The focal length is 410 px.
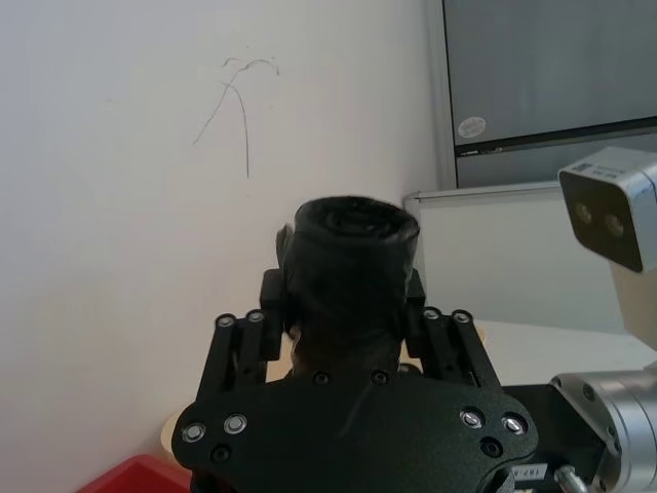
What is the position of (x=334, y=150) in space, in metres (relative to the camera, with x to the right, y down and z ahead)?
(0.007, -0.143, 0.646)

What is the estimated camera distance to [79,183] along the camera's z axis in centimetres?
33.2

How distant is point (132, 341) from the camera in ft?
1.318

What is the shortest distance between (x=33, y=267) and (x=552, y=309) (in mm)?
828

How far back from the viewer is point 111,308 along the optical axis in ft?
1.253

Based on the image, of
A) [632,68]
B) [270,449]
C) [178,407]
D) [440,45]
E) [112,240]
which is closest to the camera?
[270,449]

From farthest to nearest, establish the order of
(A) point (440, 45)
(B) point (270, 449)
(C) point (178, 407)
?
(A) point (440, 45) → (C) point (178, 407) → (B) point (270, 449)

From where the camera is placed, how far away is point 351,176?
2.287 ft

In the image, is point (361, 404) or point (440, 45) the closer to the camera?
point (361, 404)

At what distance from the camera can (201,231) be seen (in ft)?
1.450

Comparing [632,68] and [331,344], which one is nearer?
[331,344]

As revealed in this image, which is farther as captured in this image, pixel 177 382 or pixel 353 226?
pixel 177 382

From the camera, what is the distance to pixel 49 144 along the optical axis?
0.312m

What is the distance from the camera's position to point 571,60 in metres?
0.886

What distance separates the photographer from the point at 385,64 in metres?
0.794

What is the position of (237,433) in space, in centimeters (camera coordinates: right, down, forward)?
(-2.4, 5.0, 10.3)

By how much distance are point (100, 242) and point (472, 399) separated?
0.347 meters

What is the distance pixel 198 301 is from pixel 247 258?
8.0 cm

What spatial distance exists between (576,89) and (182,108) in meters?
0.869

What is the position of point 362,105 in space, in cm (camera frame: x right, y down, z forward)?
(5.8, -24.0, 72.0)

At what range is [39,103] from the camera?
0.304 metres

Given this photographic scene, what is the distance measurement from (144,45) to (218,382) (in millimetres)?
352

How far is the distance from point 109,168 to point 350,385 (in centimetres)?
32.5
